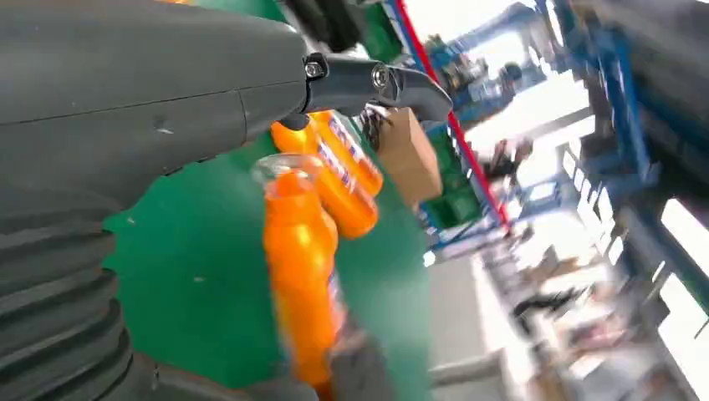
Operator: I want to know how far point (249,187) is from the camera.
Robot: 48.7 cm
